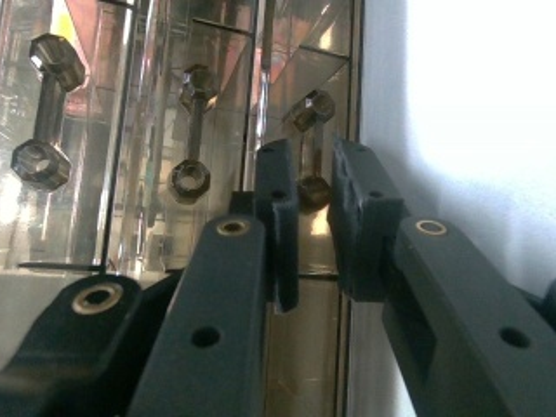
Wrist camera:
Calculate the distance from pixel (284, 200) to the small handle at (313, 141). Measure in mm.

About 32mm.

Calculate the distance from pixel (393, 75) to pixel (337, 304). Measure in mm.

About 68mm.

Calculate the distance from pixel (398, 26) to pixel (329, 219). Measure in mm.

About 60mm.

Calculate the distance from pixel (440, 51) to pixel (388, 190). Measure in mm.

About 41mm.

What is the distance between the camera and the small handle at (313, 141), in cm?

Its depth is about 10.3cm.

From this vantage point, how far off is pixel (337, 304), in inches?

That's 4.1in.

